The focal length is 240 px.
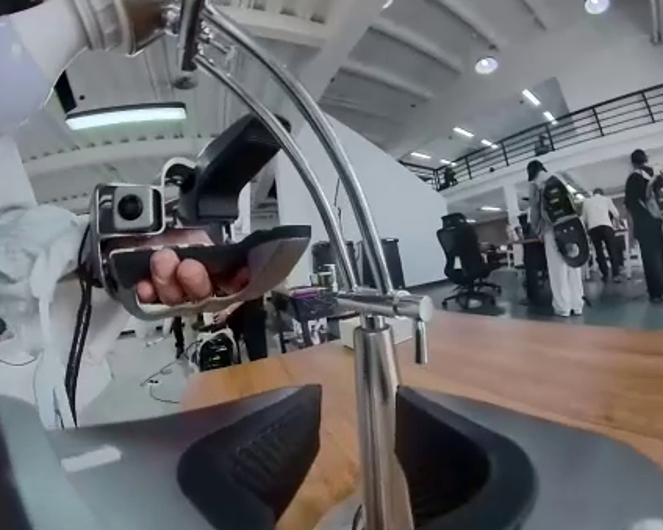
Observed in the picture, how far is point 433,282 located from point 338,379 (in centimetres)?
492.0

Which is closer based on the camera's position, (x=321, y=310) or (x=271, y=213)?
(x=321, y=310)

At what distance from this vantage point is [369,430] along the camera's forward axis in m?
0.109

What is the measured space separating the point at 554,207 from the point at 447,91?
6.851 meters

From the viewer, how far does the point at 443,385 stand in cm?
42.2

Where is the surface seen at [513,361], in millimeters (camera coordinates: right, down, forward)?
(418, 225, 428)

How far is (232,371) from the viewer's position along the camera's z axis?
0.649 metres

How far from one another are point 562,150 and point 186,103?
22.765ft

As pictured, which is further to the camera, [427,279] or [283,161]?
[427,279]

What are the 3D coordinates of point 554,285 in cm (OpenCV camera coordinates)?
(212.3, 18.1, 169.2)

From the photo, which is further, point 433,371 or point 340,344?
point 340,344

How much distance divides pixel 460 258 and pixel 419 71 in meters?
6.413

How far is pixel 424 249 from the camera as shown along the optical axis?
477.5cm

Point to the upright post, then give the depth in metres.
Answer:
(377,407), 0.107 metres

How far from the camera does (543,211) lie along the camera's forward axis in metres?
1.722

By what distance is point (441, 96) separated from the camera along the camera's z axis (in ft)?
20.427

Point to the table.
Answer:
[596,385]

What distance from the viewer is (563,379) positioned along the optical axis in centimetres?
30.5

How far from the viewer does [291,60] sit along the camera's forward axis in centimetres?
180.9
